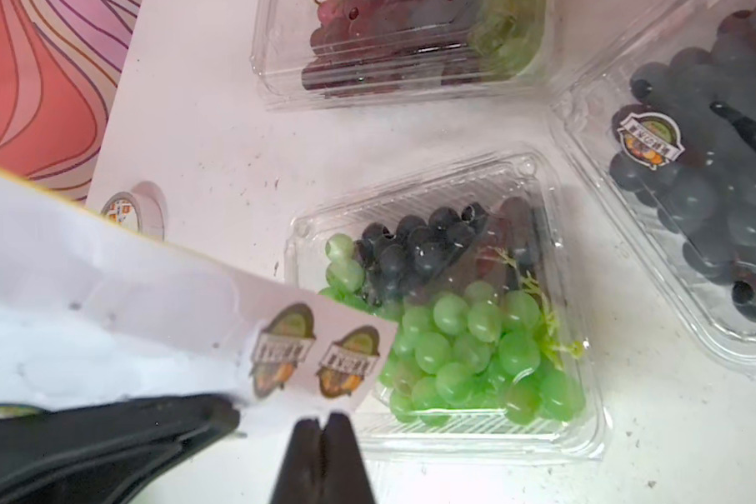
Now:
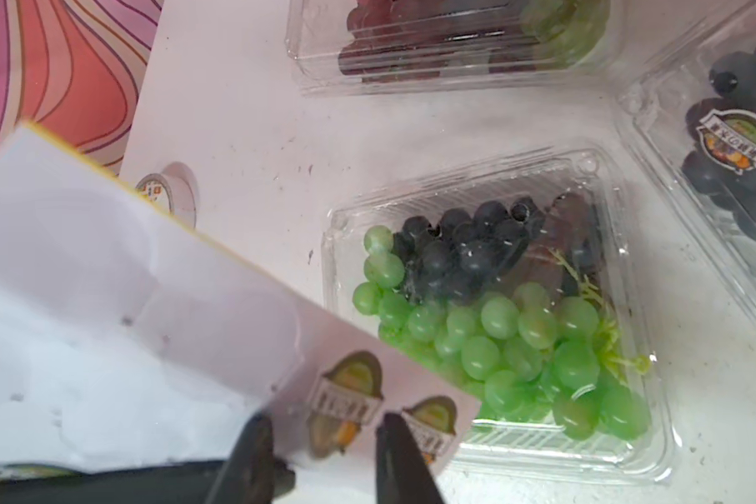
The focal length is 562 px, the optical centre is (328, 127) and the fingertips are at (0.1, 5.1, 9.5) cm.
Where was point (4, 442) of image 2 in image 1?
out of view
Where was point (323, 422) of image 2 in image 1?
[264, 369]
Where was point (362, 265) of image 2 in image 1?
[324, 271]
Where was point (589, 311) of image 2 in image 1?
[530, 304]
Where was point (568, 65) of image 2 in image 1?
[508, 77]
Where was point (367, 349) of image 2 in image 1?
[302, 301]
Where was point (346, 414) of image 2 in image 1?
[284, 357]
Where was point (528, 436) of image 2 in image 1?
[478, 424]
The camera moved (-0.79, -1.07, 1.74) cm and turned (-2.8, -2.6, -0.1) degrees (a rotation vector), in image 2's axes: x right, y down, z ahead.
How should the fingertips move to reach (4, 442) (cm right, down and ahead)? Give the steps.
Same point in image 1: out of view, so can't triangulate
Depth by eye ≈ 9.7 cm
Right of the camera ≈ -5.6 cm
Down from the camera ≈ 5.1 cm
Offset = (right, down, depth) - fingertips = (-5.6, 5.1, 9.7) - (0.1, 5.1, 9.5) = (-5.7, 0.0, 0.2) cm
Between the fingers? no
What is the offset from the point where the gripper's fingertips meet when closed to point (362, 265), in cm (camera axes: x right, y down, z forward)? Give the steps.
Same point in image 1: (324, 271)
Lens distortion: small
With the camera's turn undone = (324, 271) rotated by (2.8, 2.6, 0.1) degrees = (349, 242)
Parallax in y = 242 - 265 = -23 px
Pixels from centre = 242 - 127 = 115 px
Depth = (focal length × move down - pixels from centre × move ahead) / parallax = (562 × (-1.07) - 115 × 1.74) / (-23) = (-601.34 - 200.1) / (-23) = -801.44 / (-23) = 34.8 cm
Right of the camera ≈ 2.2 cm
Down from the camera ≈ 8.0 cm
Offset = (right, down, depth) - fingertips = (2.2, 8.0, 34.8) - (0.1, 5.1, 9.5) = (2.1, 2.9, 25.3) cm
Between the fingers? no
